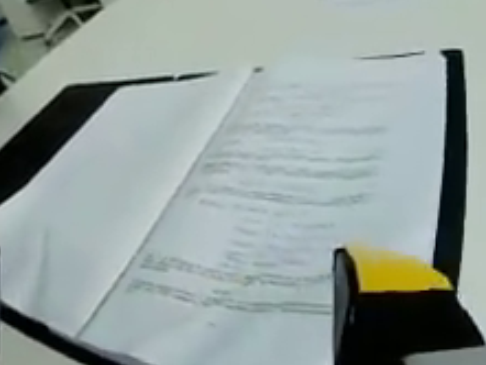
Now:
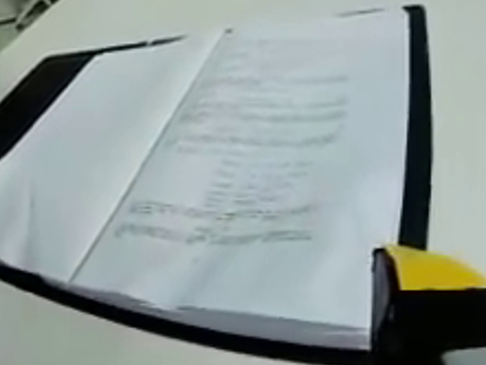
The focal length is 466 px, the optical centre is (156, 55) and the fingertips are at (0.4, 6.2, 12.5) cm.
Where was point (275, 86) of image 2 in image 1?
[305, 136]
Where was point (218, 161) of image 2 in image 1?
[240, 217]
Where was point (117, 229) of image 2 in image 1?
[130, 285]
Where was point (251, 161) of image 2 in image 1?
[275, 219]
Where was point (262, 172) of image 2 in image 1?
[286, 232]
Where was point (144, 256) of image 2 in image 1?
[156, 315]
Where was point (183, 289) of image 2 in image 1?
[197, 355]
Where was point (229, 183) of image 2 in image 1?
[251, 242]
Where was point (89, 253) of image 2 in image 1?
[99, 307]
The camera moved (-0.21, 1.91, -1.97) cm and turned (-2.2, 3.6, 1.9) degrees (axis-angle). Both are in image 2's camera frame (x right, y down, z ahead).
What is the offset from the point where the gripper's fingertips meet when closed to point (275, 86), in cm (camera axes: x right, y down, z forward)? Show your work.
Same point in image 1: (305, 136)
Lens distortion: too large to triangulate
Estimated depth ≈ 35.6 cm
Right of the camera ≈ 9.3 cm
Down from the camera ≈ 2.5 cm
From the fingertips = (right, down, depth) − fingertips = (9.3, 2.5, 35.6) − (0.4, 6.2, 12.5) = (8.9, -3.7, 23.1) cm
Between the fingers? no
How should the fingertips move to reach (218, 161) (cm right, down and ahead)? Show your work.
Same point in image 1: (240, 217)
Lens distortion: too large to triangulate
Estimated depth ≈ 30.9 cm
Right of the camera ≈ 4.2 cm
Down from the camera ≈ 7.3 cm
From the fingertips = (right, down, depth) − fingertips = (4.2, 7.3, 30.9) − (0.4, 6.2, 12.5) = (3.8, 1.1, 18.4) cm
Between the fingers? no
